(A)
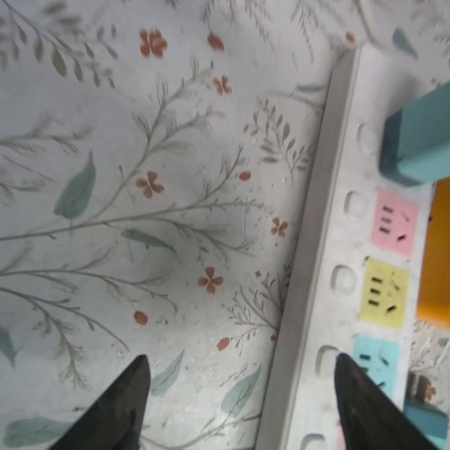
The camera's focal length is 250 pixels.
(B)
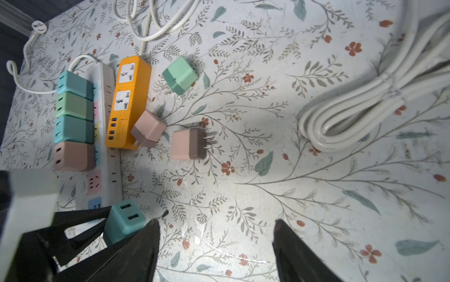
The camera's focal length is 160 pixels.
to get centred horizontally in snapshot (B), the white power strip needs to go right.
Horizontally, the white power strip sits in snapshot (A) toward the right.
